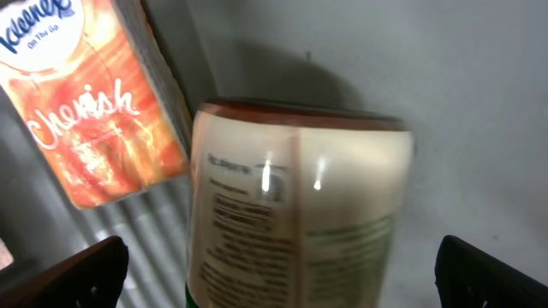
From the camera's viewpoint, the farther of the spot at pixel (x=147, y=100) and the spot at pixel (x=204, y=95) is the spot at pixel (x=204, y=95).
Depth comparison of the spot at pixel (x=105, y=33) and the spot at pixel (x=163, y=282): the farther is the spot at pixel (x=163, y=282).
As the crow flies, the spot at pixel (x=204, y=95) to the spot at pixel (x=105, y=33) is 4 centimeters.
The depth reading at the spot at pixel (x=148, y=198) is 13 centimeters.
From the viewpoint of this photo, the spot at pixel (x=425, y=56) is 12 centimeters away.
